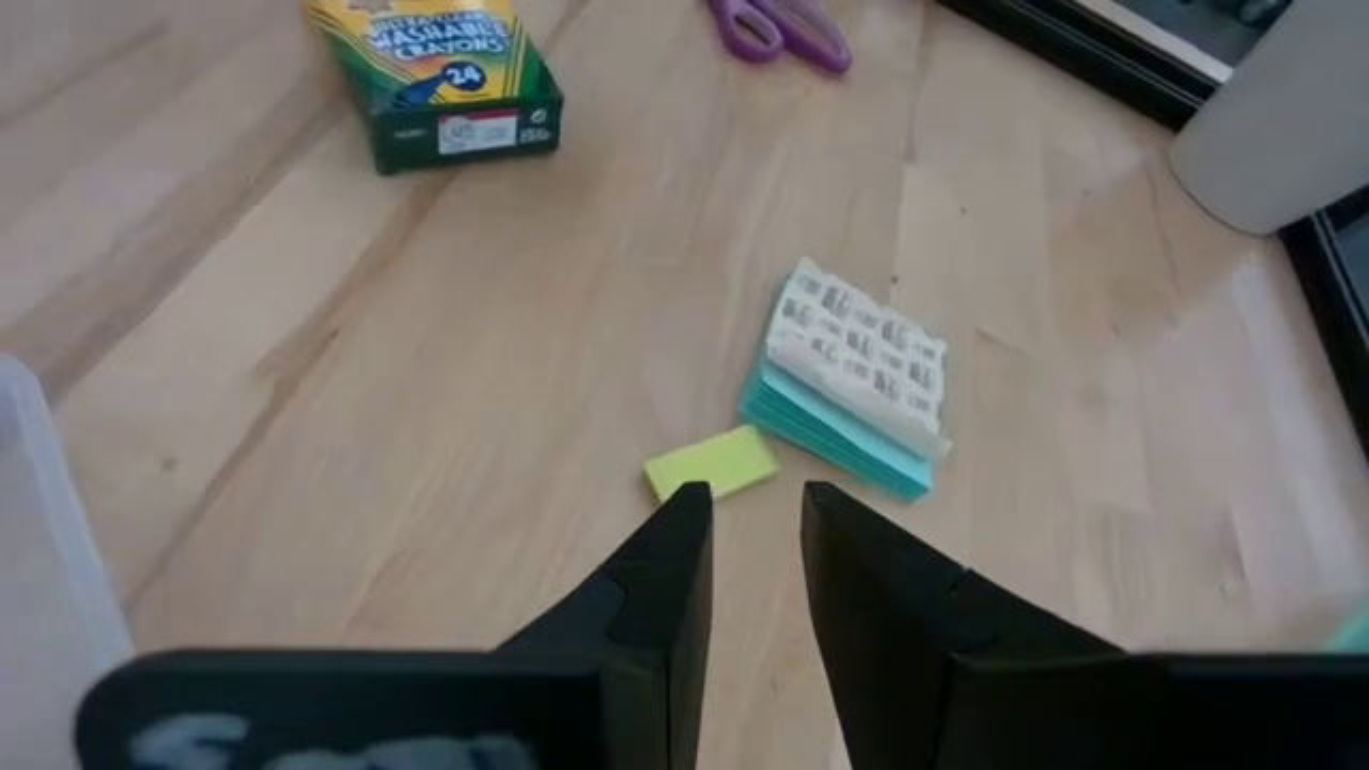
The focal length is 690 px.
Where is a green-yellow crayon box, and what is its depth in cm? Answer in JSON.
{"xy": [458, 99], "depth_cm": 24.5}
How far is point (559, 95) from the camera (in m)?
0.26
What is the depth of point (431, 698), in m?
0.04
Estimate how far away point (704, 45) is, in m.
0.36
